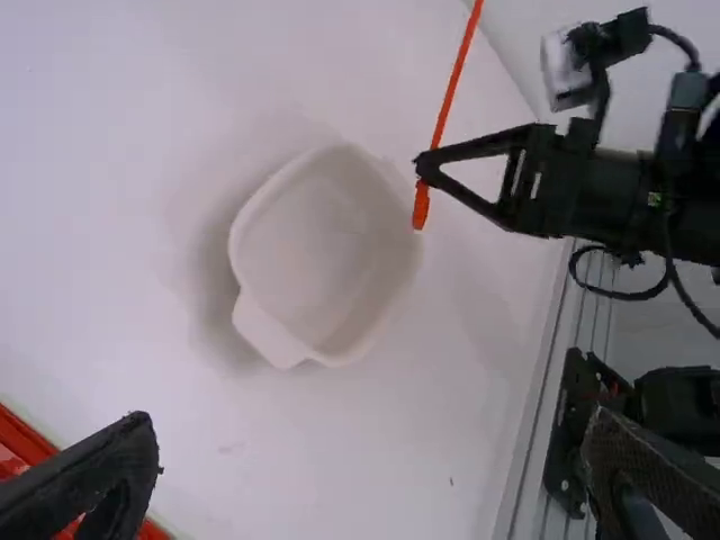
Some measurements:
Operator: I'd like to know the distance between the bowl at (x=321, y=259) and the point at (x=19, y=38). Round it.
Robot: approx. 25 cm
Operator: closest to cam between the point at (x=216, y=33) and the point at (x=106, y=21)?
Robot: the point at (x=106, y=21)
Operator: Say which is more distant from the camera: the point at (x=19, y=38) or the point at (x=395, y=248).
Robot: the point at (x=395, y=248)
Operator: How far does the point at (x=268, y=25) sit from the point at (x=132, y=369)? Round it.
Robot: approx. 35 cm
Operator: How much more distant from the viewpoint is the point at (x=268, y=25) than the point at (x=278, y=305)? Round it.
Robot: approx. 9 cm
Operator: The bowl at (x=321, y=259) and the point at (x=132, y=369): which one is nearer to the camera?
Robot: the point at (x=132, y=369)
